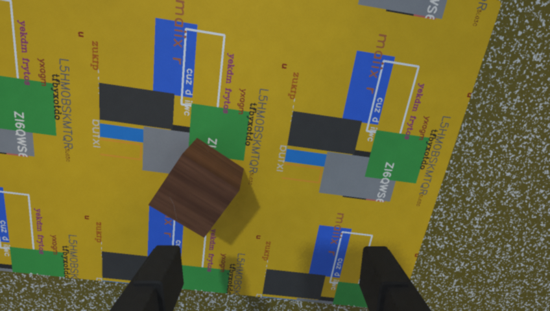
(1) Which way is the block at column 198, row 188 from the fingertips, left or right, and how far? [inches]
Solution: left by 1.1 in
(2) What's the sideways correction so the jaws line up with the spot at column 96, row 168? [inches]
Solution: left by 3.2 in
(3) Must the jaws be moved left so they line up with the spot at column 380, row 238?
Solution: nope
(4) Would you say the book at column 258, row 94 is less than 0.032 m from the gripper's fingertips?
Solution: nope
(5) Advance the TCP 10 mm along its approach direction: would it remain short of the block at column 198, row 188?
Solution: yep
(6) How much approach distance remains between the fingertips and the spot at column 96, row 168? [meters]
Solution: approximately 0.046 m
